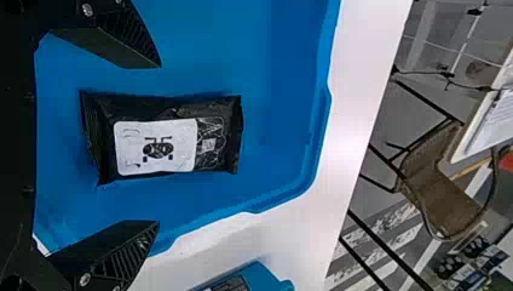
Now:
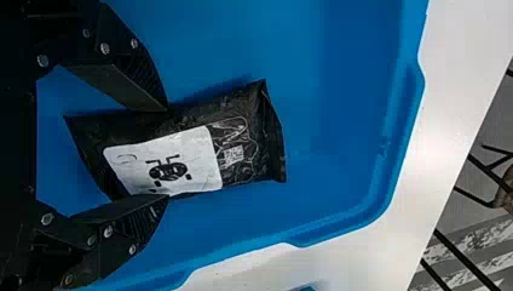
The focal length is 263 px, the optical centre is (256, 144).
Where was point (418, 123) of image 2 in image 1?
[332, 124]
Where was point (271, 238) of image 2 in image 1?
[235, 208]
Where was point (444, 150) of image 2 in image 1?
[351, 144]
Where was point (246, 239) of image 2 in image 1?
[216, 210]
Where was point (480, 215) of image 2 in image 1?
[387, 201]
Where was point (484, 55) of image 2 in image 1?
[371, 78]
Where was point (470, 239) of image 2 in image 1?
[380, 222]
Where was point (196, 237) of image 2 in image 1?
[177, 212]
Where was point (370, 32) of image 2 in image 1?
[299, 66]
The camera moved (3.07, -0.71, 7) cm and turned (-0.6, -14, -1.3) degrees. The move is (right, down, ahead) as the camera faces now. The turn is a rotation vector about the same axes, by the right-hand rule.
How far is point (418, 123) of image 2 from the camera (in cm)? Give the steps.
Same point in image 1: (332, 124)
Lens distortion: small
Without the rotation = (332, 124) rotated by (0.6, 14, 1.3) degrees = (409, 122)
Disparity in x = 409 - 418 = -9 px, too small to triangulate
Estimated depth ≈ 27.5 cm
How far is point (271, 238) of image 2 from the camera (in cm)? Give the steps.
Same point in image 1: (235, 208)
Lens distortion: small
Without the rotation = (235, 208) rotated by (0.6, 14, 1.3) degrees = (298, 206)
Disparity in y = 206 - 238 = -32 px
Pixels from centre = 206 - 144 = 62 px
Depth = (focal length * move down - pixels from centre * move ahead) / disparity = (263 * (-0.71) - 62 * 7) / (-32) = (-186.73 - 434) / (-32) = -620.73 / (-32) = 19.4 cm
